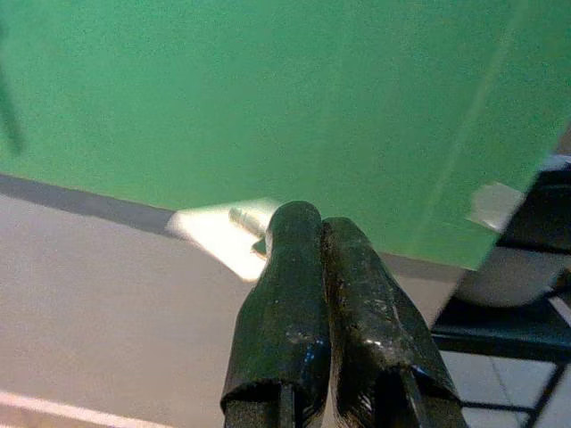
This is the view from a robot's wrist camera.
Please verify whether the lens is less than 0.6 meters from the spot at (453, 223).
A) Yes
B) No
=> A
How far is the spot at (213, 62) from where the picture was taken?
A) 0.26 meters
B) 0.17 meters
=> A
Checking: how far is the spot at (285, 246) from my camera right now?
A) 0.04 meters
B) 0.07 meters
C) 0.02 meters
=> B
Camera-to-spot at (64, 209) range?
A) 0.20 meters
B) 0.37 meters
=> B
How much more remote from the camera is the spot at (327, 55) than the spot at (329, 267)?
A) 0.09 meters
B) 0.18 meters
=> B
the depth at the spot at (125, 168)?
A) 0.51 meters
B) 0.32 meters
=> B
Between the spot at (125, 168) and the spot at (213, 62), how far is it?
A) 0.06 meters
B) 0.13 meters
=> B
